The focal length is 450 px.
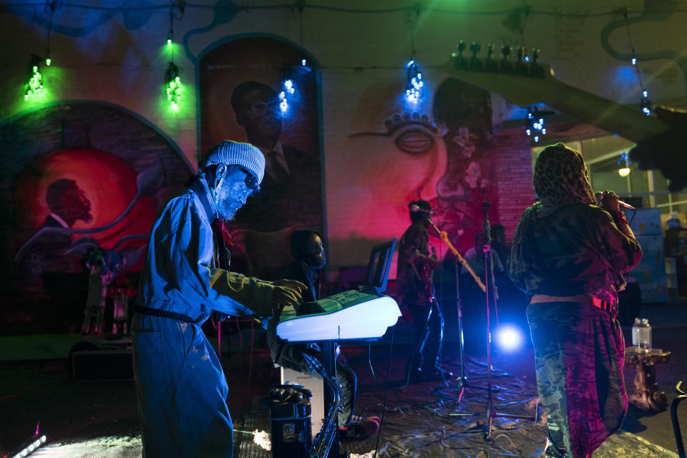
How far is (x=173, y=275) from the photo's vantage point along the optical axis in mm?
1852

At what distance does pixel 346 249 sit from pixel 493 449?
23.1ft

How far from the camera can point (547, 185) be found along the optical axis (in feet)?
8.92

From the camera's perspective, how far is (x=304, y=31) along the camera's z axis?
10828 mm

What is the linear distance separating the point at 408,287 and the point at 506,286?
3.85 metres

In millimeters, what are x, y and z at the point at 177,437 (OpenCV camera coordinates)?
(-684, 862, 1879)

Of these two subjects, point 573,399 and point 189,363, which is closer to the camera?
point 189,363

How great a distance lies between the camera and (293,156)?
34.7 ft

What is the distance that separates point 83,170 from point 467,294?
889cm

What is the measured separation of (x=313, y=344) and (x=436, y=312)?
2.89 meters

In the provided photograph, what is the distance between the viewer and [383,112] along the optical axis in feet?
35.4

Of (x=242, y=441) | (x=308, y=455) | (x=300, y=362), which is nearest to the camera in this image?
(x=308, y=455)

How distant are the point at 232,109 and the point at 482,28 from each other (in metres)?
6.41

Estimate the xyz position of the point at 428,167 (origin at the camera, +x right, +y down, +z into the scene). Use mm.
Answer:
(2004, -1446, 10750)

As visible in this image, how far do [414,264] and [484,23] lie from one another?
8.10m

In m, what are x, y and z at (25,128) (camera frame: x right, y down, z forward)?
(-7.19, -2.27, 10.29)

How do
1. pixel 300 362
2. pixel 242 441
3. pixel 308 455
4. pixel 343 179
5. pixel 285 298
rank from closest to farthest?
1. pixel 285 298
2. pixel 308 455
3. pixel 300 362
4. pixel 242 441
5. pixel 343 179

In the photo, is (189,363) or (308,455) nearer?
(189,363)

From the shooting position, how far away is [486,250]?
412 centimetres

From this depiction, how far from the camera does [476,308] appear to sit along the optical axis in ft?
30.1

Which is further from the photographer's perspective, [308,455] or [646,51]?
[646,51]

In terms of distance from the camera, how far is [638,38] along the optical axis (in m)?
11.4

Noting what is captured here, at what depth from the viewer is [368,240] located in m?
10.5
